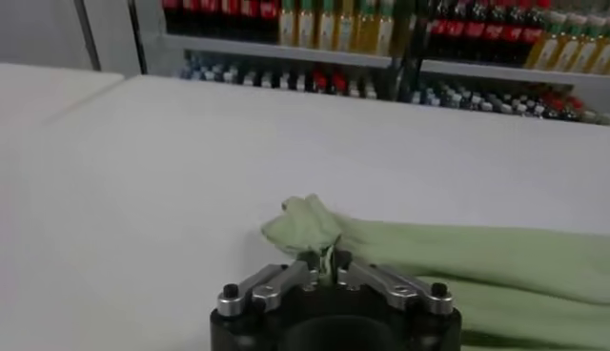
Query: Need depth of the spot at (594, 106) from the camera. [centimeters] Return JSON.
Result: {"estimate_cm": 140.8}
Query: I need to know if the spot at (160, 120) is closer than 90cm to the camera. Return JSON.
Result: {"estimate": true}
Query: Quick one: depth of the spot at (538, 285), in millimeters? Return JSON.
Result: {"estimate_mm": 260}
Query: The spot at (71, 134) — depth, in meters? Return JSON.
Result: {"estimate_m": 0.384}
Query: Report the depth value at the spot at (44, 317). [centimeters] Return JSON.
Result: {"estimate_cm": 19.6}
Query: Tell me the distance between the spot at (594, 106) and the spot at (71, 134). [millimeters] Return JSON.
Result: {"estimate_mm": 1914}
